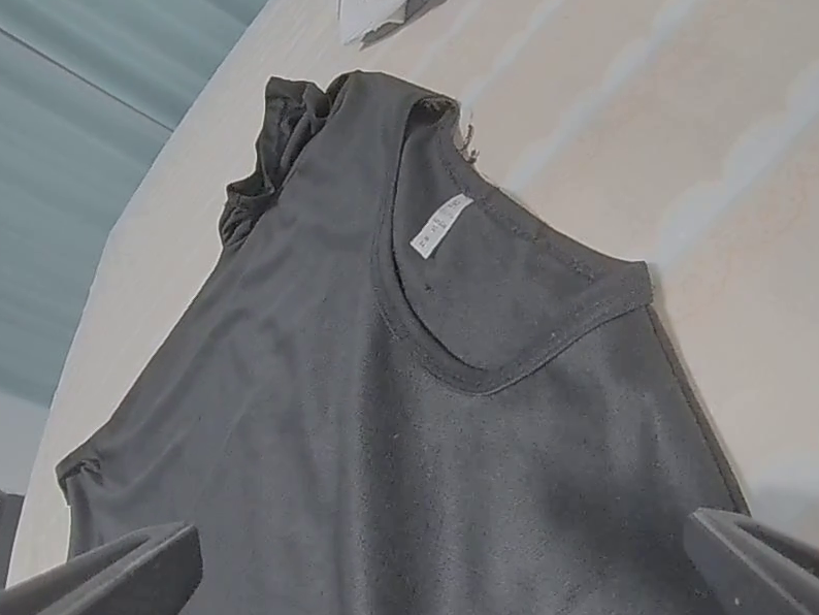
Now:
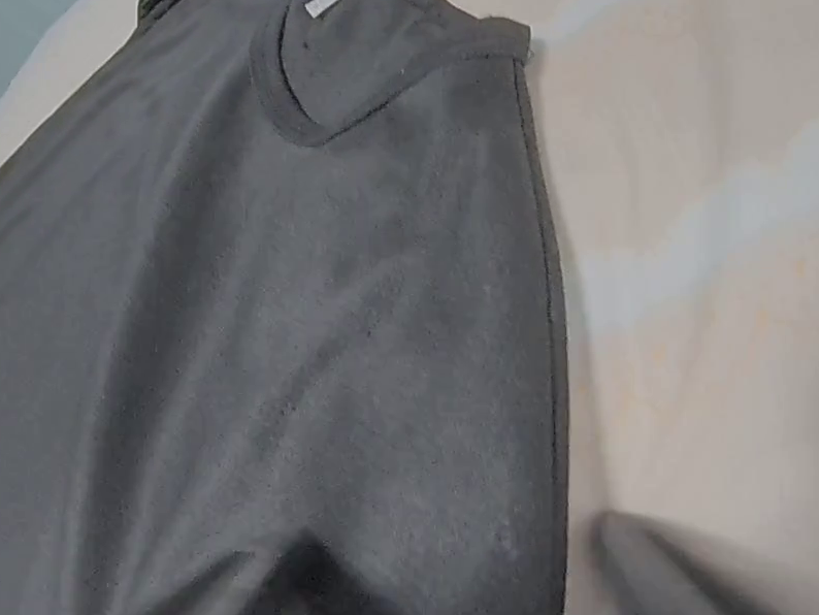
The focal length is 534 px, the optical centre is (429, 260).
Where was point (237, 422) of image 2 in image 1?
out of view
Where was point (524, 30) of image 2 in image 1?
[642, 267]
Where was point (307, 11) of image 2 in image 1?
[416, 250]
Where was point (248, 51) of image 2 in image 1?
[373, 296]
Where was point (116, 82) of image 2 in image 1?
[224, 311]
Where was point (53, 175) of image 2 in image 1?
[193, 413]
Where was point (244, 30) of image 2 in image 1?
[350, 262]
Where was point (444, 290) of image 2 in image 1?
[659, 533]
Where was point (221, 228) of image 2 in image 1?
[420, 484]
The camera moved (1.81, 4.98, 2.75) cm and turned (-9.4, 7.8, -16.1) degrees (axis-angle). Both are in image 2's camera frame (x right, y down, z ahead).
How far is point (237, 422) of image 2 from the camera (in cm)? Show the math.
Same point in image 1: out of view, so can't triangulate
Depth ≈ 10.9 cm
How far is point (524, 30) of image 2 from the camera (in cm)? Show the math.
Same point in image 1: (642, 267)
Lens distortion: too large to triangulate
Depth ≈ 12.7 cm
